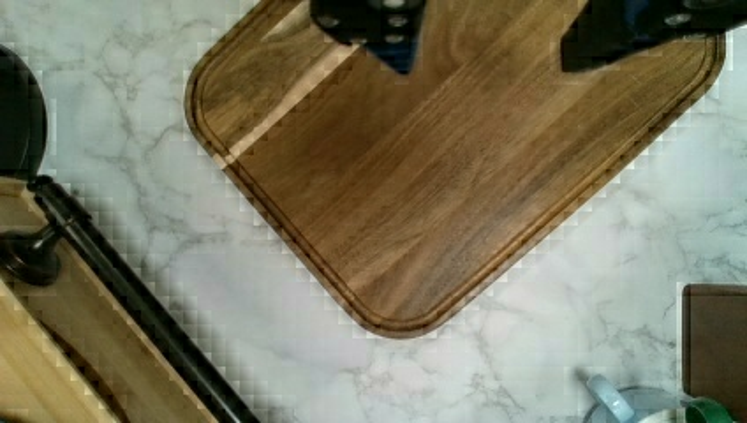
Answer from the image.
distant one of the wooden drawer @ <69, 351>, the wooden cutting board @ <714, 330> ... the wooden cutting board
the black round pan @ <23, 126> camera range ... 461 millimetres
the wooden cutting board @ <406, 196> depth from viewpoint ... 454 millimetres
